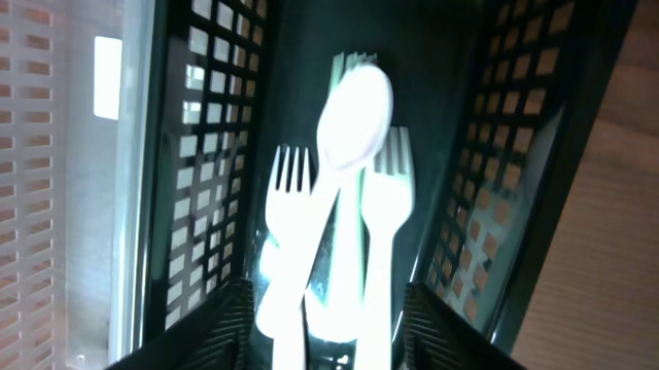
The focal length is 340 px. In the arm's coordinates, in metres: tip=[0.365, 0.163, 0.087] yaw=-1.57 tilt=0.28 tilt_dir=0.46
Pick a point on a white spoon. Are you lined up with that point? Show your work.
White spoon: at (355, 117)
Where the gripper would land: (347, 222)
Gap right in the picture ≈ 0.004 m
Gap up in the picture ≈ 0.054 m
Picture right, in the arm's axes = (cos(yaw), sin(yaw)) = (cos(-1.57), sin(-1.57)) = (0.001, -1.000)
Picture up, in the arm's axes = (-sin(yaw), cos(yaw)) = (1.000, 0.001)
Move = gap right × picture right + gap up × picture up = 0.004 × (0.001, -1.000) + 0.054 × (1.000, 0.001) = (0.054, -0.004) m
Goal = tip + move = (0.365, 0.163) + (0.054, -0.004) = (0.419, 0.159) m
Distance to move = √(0.054² + (-0.004)²) = 0.054 m
Lined up (within 0.02 m)? 0.054 ≥ 0.02, so no
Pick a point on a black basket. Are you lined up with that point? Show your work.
Black basket: at (497, 66)
Where the gripper would land: (347, 222)
Gap right in the picture ≈ 0.063 m
Gap up in the picture ≈ 0.076 m
Picture right, in the arm's axes = (cos(yaw), sin(yaw)) = (cos(-1.57), sin(-1.57)) = (0.001, -1.000)
Picture up, in the arm's axes = (-sin(yaw), cos(yaw)) = (1.000, 0.001)
Move = gap right × picture right + gap up × picture up = 0.063 × (0.001, -1.000) + 0.076 × (1.000, 0.001) = (0.076, -0.063) m
Goal = tip + move = (0.365, 0.163) + (0.076, -0.063) = (0.441, 0.100) m
Distance to move = √(0.076² + (-0.063)²) = 0.099 m
Lined up (within 0.02 m)? 0.099 ≥ 0.02, so no
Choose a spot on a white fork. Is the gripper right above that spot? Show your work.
White fork: at (286, 201)
Where the gripper would land: (347, 222)
Gap right in the picture ≈ -0.032 m
Gap up in the picture ≈ 0.011 m
Picture right, in the arm's axes = (cos(yaw), sin(yaw)) = (cos(-1.57), sin(-1.57)) = (0.001, -1.000)
Picture up, in the arm's axes = (-sin(yaw), cos(yaw)) = (1.000, 0.001)
Move = gap right × picture right + gap up × picture up = -0.032 × (0.001, -1.000) + 0.011 × (1.000, 0.001) = (0.011, 0.032) m
Goal = tip + move = (0.365, 0.163) + (0.011, 0.032) = (0.376, 0.195) m
Distance to move = √(0.011² + 0.032²) = 0.034 m
Lined up (within 0.02 m)? 0.034 ≥ 0.02, so no
